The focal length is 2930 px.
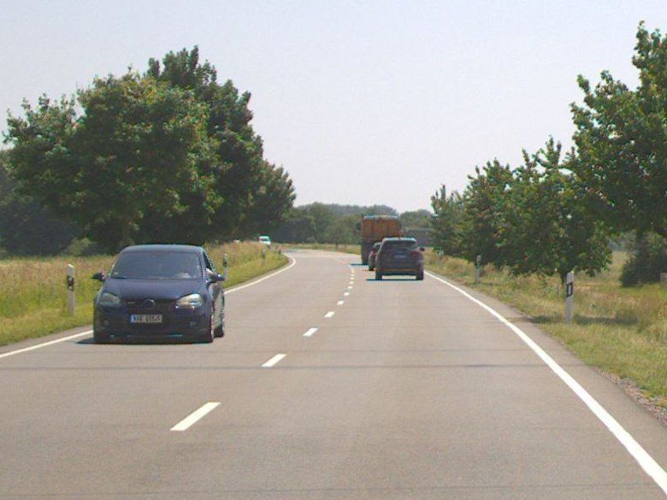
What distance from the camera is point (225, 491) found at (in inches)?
694

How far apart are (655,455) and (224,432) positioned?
13.2ft

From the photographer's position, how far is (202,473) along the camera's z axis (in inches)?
753

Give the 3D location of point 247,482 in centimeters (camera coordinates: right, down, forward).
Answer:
(-54, 144, 1834)

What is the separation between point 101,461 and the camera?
19878 millimetres

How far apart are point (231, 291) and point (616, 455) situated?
24.4 metres

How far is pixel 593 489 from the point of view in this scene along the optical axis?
17776 millimetres

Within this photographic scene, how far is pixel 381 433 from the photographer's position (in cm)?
2302

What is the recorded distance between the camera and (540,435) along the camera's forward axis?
75.1ft

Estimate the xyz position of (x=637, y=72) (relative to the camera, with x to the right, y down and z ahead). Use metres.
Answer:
(6.19, -3.61, 59.58)

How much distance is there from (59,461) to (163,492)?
7.73ft

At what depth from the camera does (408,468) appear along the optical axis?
63.4 ft

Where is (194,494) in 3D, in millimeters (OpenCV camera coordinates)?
(-828, 1451, 17577)

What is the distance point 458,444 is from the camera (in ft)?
71.7

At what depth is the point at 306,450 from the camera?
2108 centimetres
